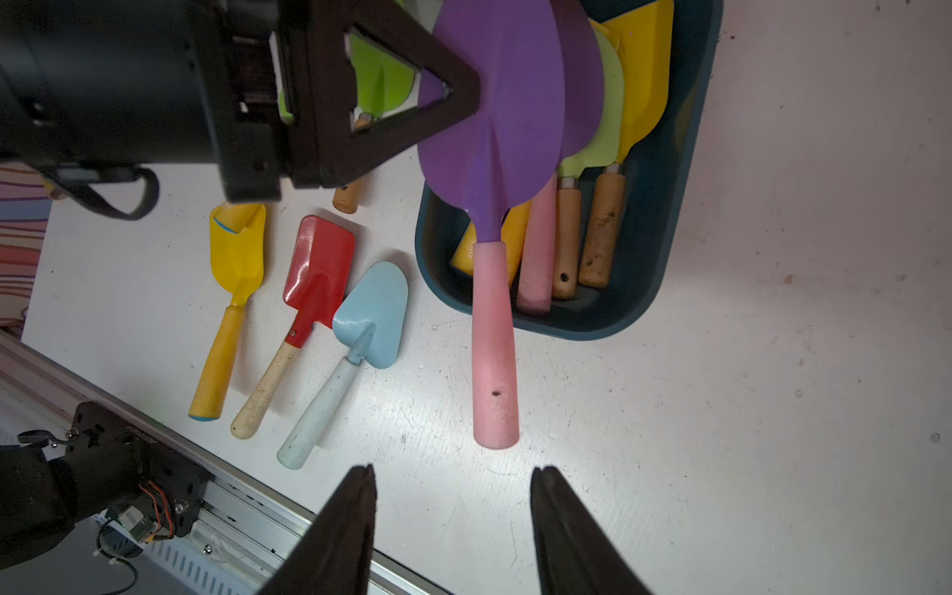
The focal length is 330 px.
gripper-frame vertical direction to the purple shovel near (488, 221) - up
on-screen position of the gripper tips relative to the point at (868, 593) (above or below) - above
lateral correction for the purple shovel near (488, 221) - right
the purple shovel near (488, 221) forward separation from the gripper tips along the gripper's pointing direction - 113 millimetres
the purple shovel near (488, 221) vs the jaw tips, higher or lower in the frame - higher
